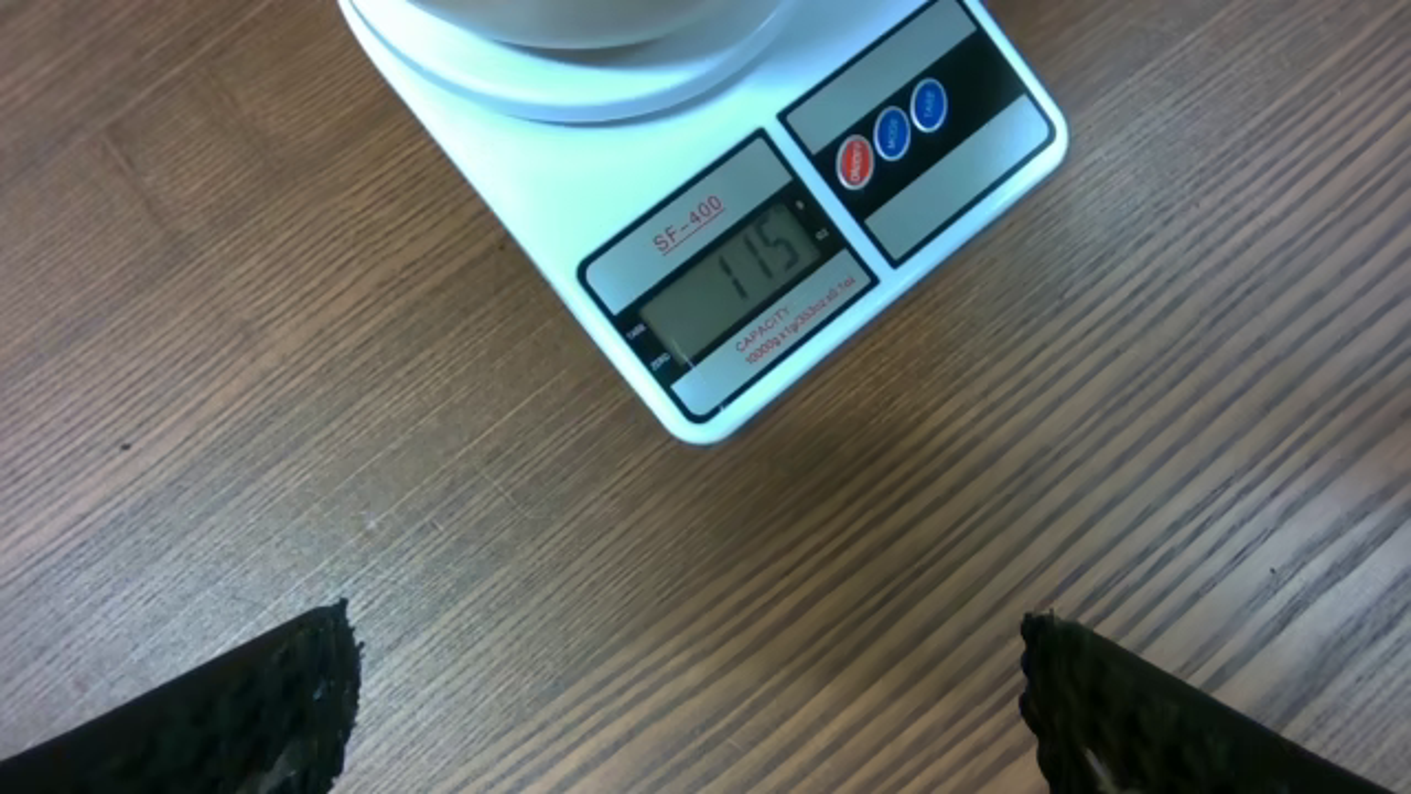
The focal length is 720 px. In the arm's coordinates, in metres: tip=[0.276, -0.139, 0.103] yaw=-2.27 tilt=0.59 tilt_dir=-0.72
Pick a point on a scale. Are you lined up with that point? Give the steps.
Scale: pixel (737, 173)
Spot straight below the gripper: (699, 565)
Error right in the picture ≈ 0.008 m
Error up in the picture ≈ 0.110 m
Picture right, in the arm's axes = (cos(yaw), sin(yaw)) = (cos(-2.27), sin(-2.27)) = (-0.644, -0.765)
Picture up, in the arm's axes = (-sin(yaw), cos(yaw)) = (0.765, -0.644)
Move = error right × picture right + error up × picture up = 0.008 × (-0.644, -0.765) + 0.110 × (0.765, -0.644) = (0.079, -0.077) m
Goal = tip + move = (0.276, -0.139) + (0.079, -0.077) = (0.355, -0.216) m
Length of the move = √(0.079² + (-0.077)²) = 0.110 m
Lined up (within 0.02 m)? 0.110 ≥ 0.02, so no
